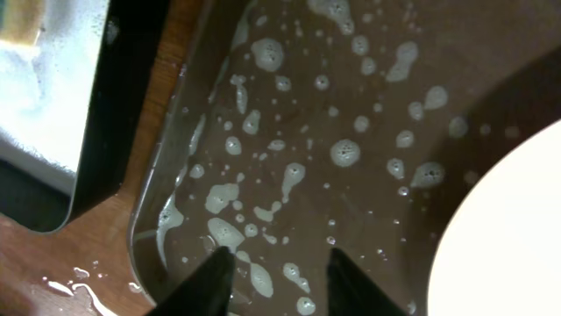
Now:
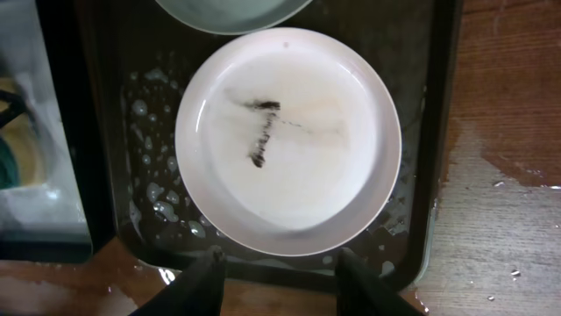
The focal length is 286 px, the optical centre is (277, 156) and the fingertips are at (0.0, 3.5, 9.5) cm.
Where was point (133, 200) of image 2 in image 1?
[176, 196]
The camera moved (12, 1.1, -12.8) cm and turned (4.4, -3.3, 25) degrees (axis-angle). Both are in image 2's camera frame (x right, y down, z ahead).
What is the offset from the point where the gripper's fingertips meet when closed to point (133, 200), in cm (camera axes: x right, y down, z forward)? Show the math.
In image 1: (176, 196)
Lens distortion: small
Without the rotation = (176, 196) rotated by (-4.4, 3.3, -25) degrees = (223, 253)
Shift in x = 223 − 133 = 90 px
Pixels from centre = 223 − 277 = -54 px
Depth = (focal length × move right − pixels from centre × move ahead) ÷ shift = (286 × 12 − (-54) × (-12.8)) ÷ 90 = (3432 − 691.2) ÷ 90 = 2740.8 ÷ 90 = 30.5 cm
Right of the camera ≈ -15.6 cm
Down from the camera ≈ 4.7 cm
From the fingertips = (right, down, depth) − fingertips = (-15.6, 4.7, 30.5) − (0.0, 3.5, 9.5) = (-15.6, 1.2, 21.0) cm
Is that point where the fingertips would close? no
